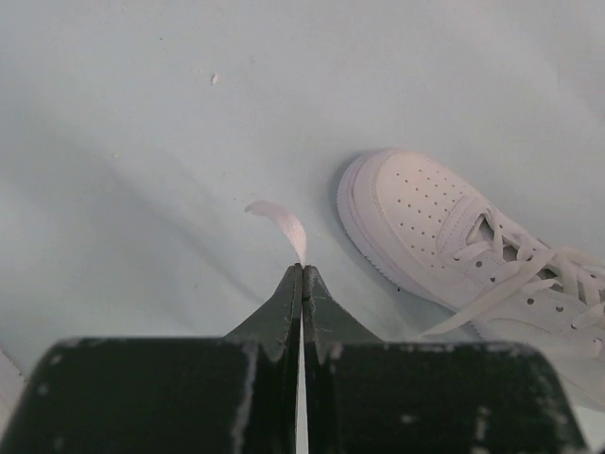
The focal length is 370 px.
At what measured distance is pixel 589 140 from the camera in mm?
386

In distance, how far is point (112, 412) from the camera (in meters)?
0.031

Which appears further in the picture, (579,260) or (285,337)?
(579,260)

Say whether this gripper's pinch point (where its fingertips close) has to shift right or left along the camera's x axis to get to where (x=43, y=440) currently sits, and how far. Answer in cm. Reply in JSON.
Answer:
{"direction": "left", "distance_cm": 1.9}

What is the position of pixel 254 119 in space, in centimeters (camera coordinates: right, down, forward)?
(-3.9, -8.3, 27.9)

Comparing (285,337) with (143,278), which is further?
(143,278)

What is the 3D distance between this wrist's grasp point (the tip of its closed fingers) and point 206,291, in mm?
131

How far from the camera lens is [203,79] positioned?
0.884 ft

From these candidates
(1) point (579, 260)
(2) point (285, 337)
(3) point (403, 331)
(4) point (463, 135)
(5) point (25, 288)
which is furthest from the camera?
(4) point (463, 135)

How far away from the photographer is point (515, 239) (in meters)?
0.247

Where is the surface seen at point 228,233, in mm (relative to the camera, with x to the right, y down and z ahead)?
(-56, 2, 266)

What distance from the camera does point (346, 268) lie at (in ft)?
0.957

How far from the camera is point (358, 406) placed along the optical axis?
1.22 inches

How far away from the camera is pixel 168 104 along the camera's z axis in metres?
0.261

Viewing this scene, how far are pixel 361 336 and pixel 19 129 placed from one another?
260 millimetres

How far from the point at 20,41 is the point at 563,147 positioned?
470 millimetres

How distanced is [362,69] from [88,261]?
256 millimetres

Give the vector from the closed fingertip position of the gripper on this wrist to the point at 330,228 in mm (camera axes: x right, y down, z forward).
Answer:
(21, -19, 141)

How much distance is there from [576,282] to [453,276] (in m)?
0.073

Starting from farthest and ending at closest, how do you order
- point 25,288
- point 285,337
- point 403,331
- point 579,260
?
point 403,331 → point 579,260 → point 25,288 → point 285,337

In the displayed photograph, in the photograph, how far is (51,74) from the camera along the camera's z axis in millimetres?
240

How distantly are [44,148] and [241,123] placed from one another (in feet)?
0.424

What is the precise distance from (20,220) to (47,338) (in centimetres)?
7.5

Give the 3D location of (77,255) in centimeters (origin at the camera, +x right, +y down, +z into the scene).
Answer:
(-14.7, 1.7, 23.6)

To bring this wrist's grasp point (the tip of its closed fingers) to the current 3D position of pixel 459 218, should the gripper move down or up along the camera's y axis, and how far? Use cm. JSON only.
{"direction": "up", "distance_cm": 2.5}

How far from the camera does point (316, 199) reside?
0.289 metres
